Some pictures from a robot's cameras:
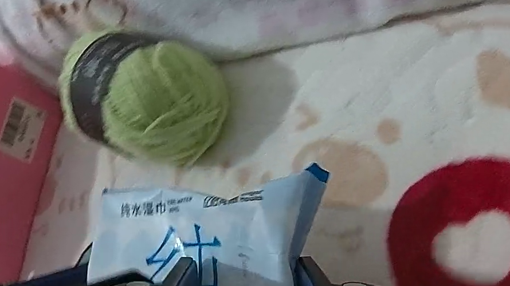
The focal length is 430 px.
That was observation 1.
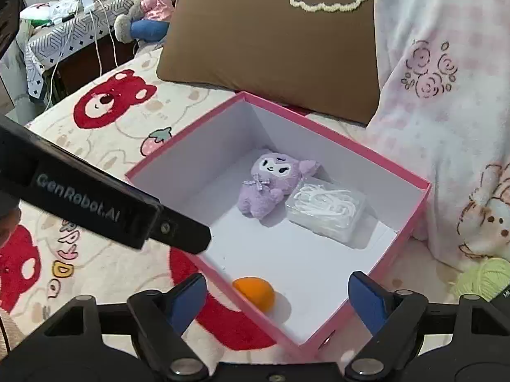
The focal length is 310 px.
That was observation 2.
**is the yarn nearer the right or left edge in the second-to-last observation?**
Left.

